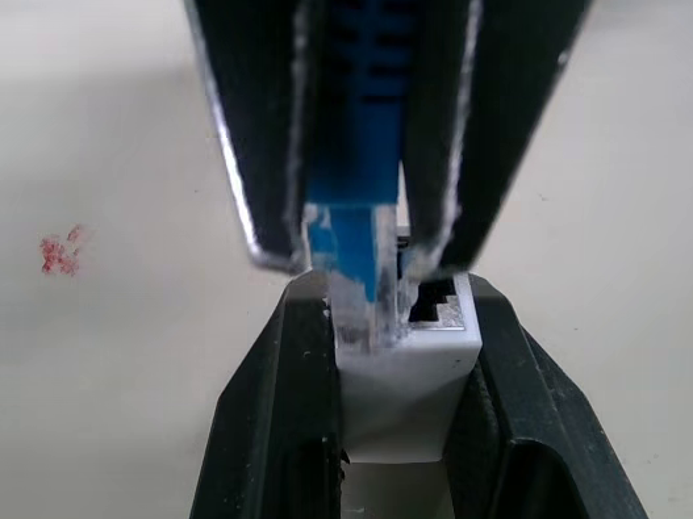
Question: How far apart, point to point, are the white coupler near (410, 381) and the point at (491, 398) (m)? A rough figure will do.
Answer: 0.01

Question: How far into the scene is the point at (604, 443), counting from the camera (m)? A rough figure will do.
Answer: 0.06

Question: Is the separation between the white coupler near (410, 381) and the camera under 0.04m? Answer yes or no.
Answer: no

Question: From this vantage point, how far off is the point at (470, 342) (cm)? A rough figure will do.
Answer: 7

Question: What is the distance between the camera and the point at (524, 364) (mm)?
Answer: 67

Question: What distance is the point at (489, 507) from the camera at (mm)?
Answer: 64

